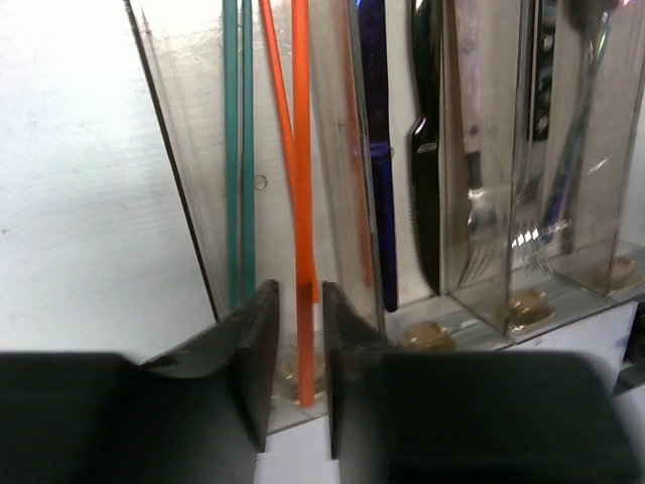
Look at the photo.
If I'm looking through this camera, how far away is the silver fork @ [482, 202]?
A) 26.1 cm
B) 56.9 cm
A) 26.1 cm
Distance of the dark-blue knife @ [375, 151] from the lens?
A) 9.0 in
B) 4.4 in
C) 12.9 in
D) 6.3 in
A) 9.0 in
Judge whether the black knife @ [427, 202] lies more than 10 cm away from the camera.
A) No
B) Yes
B) Yes
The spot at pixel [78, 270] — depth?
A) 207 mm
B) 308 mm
A) 207 mm
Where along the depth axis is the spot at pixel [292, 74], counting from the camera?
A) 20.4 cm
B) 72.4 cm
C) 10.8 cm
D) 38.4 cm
A) 20.4 cm
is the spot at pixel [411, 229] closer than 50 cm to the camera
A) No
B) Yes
B) Yes
